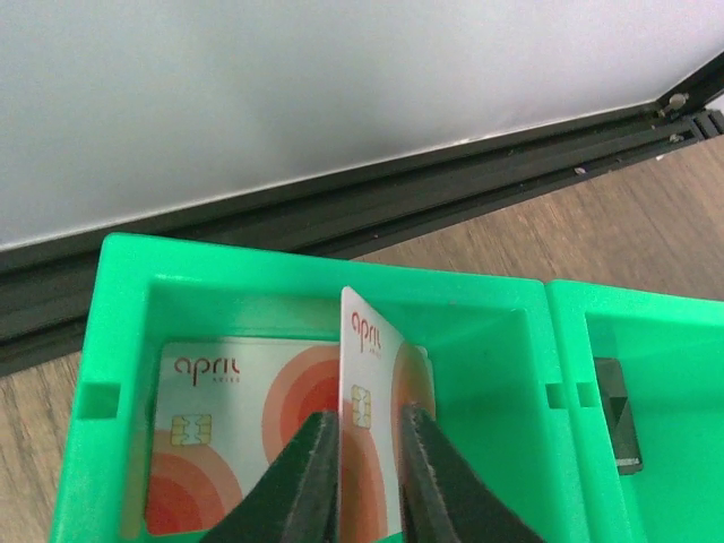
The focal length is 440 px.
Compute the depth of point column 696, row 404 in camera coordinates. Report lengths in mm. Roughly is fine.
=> 195 millimetres
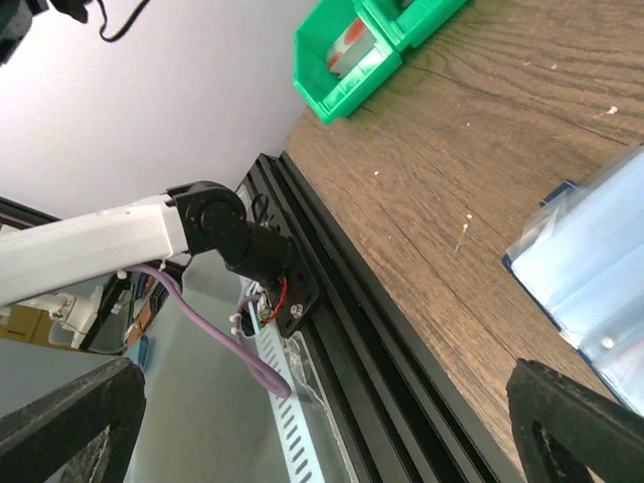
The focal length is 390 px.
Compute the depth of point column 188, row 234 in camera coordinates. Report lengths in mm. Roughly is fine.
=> 386 millimetres
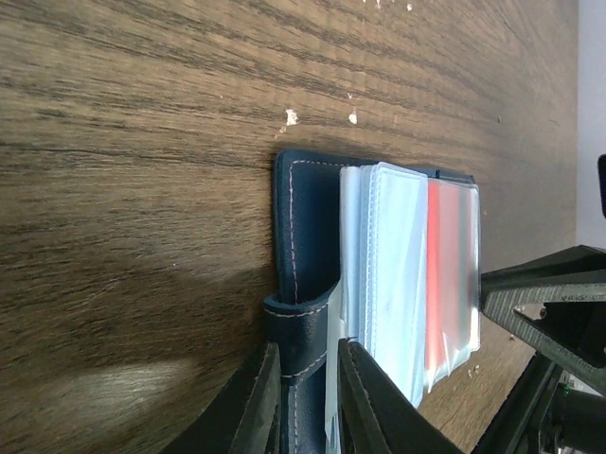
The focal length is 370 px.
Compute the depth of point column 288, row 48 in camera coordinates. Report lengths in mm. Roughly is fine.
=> 111 millimetres
